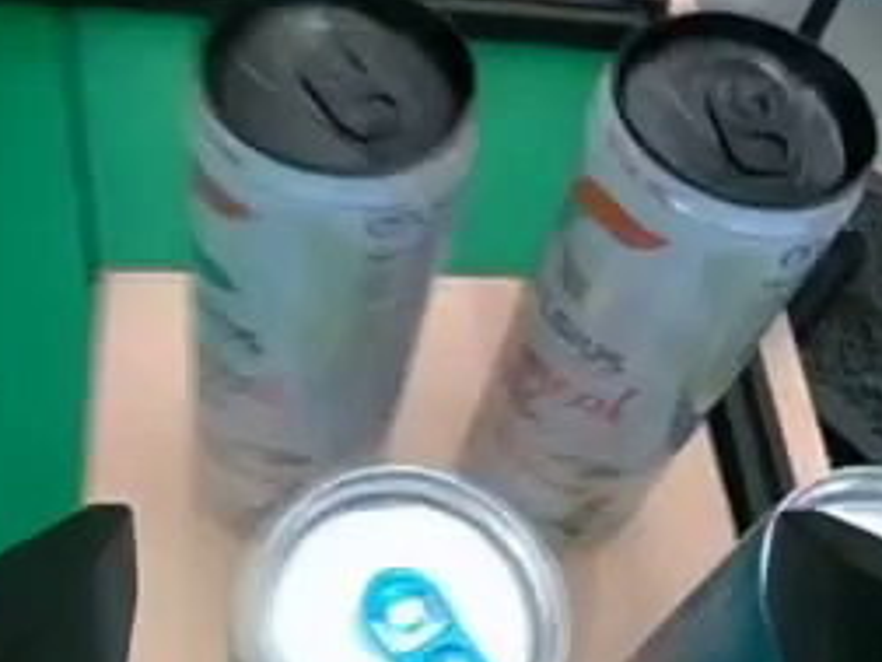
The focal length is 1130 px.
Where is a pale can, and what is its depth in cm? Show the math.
Location: (334, 61)
Edges: (194, 253), (442, 253)
Span in pixels = 442 - 194 = 248 px
Actual span: about 5.2 cm
Distance from the camera = focal length * actual span / span in pixels = 1130 * 5.2 / 248 = 23.7 cm
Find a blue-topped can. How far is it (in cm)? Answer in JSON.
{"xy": [397, 621], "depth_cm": 18.2}
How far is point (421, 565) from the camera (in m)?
0.188
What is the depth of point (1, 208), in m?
0.445
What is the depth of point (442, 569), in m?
0.188
